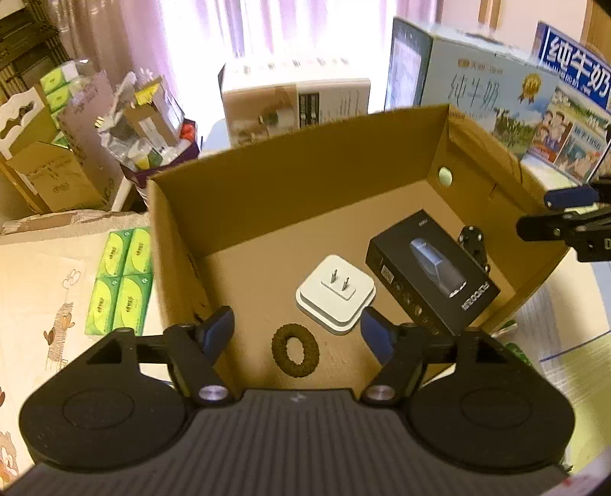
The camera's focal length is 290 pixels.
distance from camera to the white carton @ [294, 103]?
A. 1.8 in B. 11.9 in C. 3.4 in D. 6.4 in

B.

How far does the camera sit from pixel [349, 160]?
A. 2.9 in B. 11.1 in C. 5.7 in D. 21.5 in

B.

How far does the camera sit from the open cardboard box @ [306, 183]?
A. 43.6 in B. 22.0 in C. 11.1 in D. 5.6 in

C.

How far is the small toy car @ [474, 244] from me, looking through this camera?
A. 7.5 in B. 5.1 in C. 11.0 in

C.

How much distance separates the camera from the white plug adapter @ [336, 293]?
A. 5.8 in B. 9.8 in C. 16.6 in

B.

